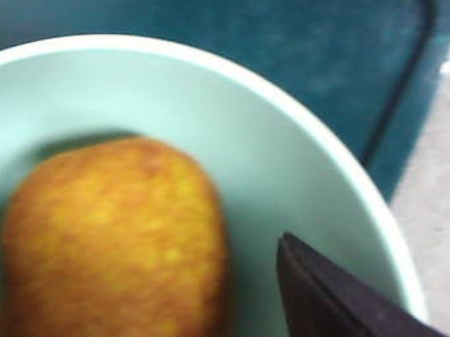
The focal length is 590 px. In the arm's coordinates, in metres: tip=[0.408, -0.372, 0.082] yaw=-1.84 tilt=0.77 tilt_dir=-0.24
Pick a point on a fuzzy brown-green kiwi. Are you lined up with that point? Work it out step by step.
Fuzzy brown-green kiwi: pixel (110, 333)
Going straight down, the gripper lands at: (142, 254)
Gap right in the image ≈ -0.006 m
Gap up in the image ≈ -0.015 m
Image right, in the arm's axes = (cos(yaw), sin(yaw)) = (cos(-1.84), sin(-1.84)) = (-0.266, -0.964)
Image up, in the arm's axes = (-sin(yaw), cos(yaw)) = (0.964, -0.266)
Move = gap right × image right + gap up × image up = -0.006 × (-0.266, -0.964) + (-0.015) × (0.964, -0.266) = (-0.013, 0.010) m
Goal = tip + move = (0.408, -0.372) + (-0.013, 0.010) = (0.395, -0.362) m
Distance to move = √((-0.013)² + 0.010²) = 0.016 m
Lined up (within 0.02 m)? 0.016 < 0.02, so yes
